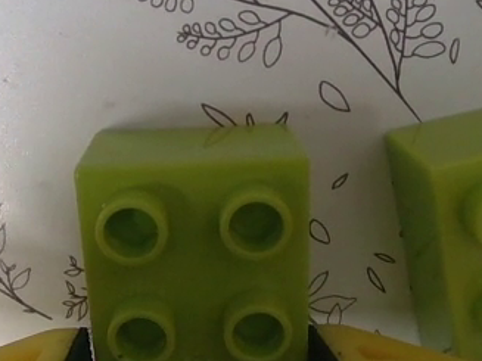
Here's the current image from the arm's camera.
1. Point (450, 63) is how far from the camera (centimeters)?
9.3
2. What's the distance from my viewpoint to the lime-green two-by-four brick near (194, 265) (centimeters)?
8.1
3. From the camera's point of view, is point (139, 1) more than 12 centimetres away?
Nope.
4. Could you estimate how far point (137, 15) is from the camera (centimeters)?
8.7
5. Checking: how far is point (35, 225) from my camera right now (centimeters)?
9.7
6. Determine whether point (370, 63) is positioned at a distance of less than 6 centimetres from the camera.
Nope.
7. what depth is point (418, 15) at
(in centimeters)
9.0
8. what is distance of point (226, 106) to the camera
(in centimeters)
9.3
